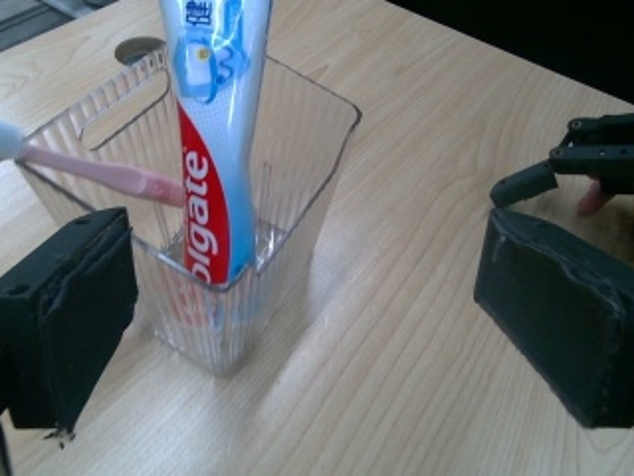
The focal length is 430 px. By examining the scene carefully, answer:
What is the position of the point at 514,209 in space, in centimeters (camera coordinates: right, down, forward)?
(14.0, -2.1, 32.1)

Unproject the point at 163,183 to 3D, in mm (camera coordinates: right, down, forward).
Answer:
(-69, -25, 188)

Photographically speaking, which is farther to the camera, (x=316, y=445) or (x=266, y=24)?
(x=316, y=445)

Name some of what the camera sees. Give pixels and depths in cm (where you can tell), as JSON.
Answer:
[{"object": "pink toothbrush", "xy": [28, 149], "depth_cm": 14.0}, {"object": "clear plastic holder", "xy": [256, 298]}, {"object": "toothpaste tube", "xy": [214, 149], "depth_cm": 17.3}]

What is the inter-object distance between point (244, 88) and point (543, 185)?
0.219m

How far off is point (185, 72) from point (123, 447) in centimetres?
17.0

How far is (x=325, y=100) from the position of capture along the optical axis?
19.4 cm

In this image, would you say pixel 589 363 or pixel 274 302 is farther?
pixel 274 302

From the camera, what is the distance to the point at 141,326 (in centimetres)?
22.1

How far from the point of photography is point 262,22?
17.7cm

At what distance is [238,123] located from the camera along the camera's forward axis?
177 mm

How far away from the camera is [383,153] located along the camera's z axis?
334 mm

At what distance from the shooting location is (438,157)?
0.340 metres

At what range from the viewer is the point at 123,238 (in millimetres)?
88

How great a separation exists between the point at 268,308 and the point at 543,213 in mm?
219

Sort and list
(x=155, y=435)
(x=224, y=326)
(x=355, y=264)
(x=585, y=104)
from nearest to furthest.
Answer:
1. (x=224, y=326)
2. (x=155, y=435)
3. (x=355, y=264)
4. (x=585, y=104)

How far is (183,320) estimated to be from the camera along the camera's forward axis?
7.15 inches

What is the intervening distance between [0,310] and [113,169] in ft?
0.404
